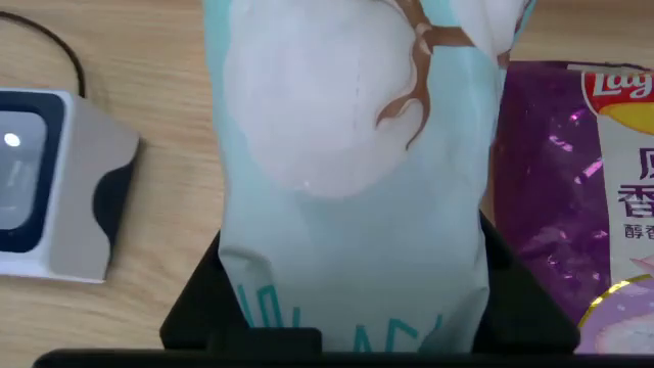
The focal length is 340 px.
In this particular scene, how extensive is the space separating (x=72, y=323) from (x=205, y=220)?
10.3 cm

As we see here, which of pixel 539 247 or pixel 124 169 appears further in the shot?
pixel 124 169

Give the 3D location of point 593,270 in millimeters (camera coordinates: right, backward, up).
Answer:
(126, -156, -42)

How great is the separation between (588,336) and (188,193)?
0.24 m

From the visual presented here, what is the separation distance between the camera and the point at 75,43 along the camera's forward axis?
10.82 inches

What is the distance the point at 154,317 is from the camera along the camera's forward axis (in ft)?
0.70

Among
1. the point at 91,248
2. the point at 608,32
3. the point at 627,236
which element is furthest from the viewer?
the point at 608,32

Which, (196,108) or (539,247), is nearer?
(539,247)

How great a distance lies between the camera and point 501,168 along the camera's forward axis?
18.6 centimetres

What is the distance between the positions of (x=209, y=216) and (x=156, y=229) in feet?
0.12

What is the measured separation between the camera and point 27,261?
0.18m

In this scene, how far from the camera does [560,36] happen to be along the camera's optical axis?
11.30 inches

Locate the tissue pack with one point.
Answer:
(352, 175)

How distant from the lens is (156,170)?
9.54 inches

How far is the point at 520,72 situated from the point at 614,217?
89 millimetres

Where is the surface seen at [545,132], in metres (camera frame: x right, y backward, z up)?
(0.116, -0.175, 0.026)

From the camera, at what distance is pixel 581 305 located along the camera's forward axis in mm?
155

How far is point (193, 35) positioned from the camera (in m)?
0.28
